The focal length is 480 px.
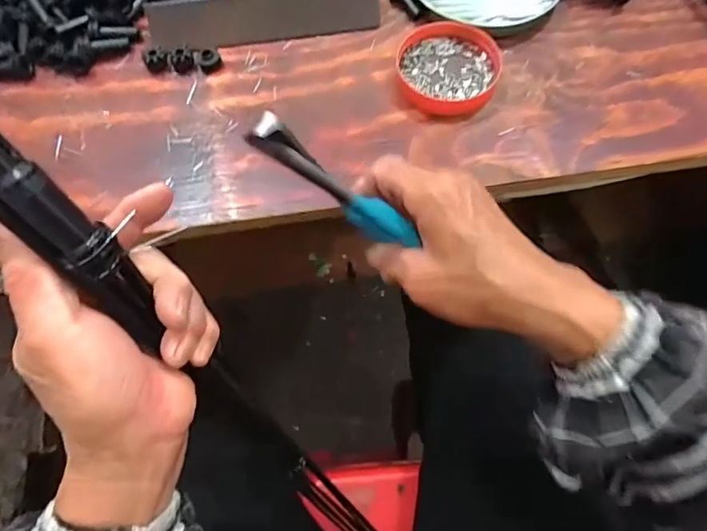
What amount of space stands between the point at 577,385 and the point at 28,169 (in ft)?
0.883

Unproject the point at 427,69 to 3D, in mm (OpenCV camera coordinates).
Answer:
(60, -159, 392)

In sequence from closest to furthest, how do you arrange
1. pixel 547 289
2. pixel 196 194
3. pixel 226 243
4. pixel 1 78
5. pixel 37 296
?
pixel 37 296 < pixel 547 289 < pixel 196 194 < pixel 1 78 < pixel 226 243

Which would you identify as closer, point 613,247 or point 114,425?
point 114,425

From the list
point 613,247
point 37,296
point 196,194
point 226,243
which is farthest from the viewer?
point 613,247

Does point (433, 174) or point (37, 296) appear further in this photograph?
point (433, 174)

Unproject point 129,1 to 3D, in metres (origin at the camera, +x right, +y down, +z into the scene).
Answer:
(-0.192, -0.226, 0.414)

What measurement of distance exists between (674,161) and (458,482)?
340 millimetres

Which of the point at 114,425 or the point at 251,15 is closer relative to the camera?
the point at 114,425

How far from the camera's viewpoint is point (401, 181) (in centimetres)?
26.2

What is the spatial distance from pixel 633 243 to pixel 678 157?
0.837 m

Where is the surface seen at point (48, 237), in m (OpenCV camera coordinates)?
(-0.126, -0.011, 0.200)

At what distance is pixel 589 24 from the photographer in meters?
0.417

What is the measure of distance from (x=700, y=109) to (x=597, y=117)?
8.0 centimetres

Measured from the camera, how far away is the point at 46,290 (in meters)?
0.204

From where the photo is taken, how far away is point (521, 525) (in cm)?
43.9

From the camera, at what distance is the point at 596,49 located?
40.2cm

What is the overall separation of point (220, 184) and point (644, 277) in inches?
40.97

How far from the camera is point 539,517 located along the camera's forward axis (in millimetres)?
433

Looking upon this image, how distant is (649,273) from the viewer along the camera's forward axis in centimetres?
106.4

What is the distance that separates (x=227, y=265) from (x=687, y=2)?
826 mm

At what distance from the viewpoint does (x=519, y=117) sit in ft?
1.235

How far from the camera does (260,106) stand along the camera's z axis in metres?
0.387
